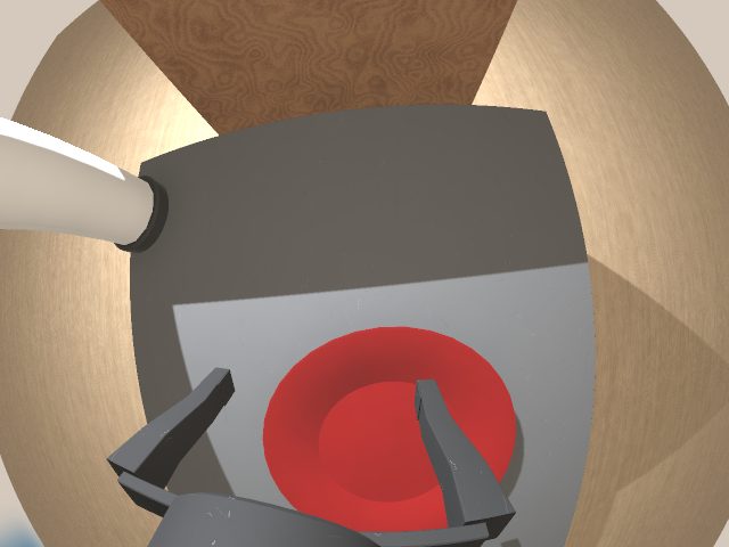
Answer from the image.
> Work out how far point (359, 152) is from the plate at (371, 429). Use centimeters.
25.7 cm
> Estimate the distance between the camera and the plate at (371, 429). Use centimeters.
23.3 cm from the camera.
> Compute the depth of point (627, 165) in camera coordinates. Use centimeters.
Its depth is about 89.3 cm.
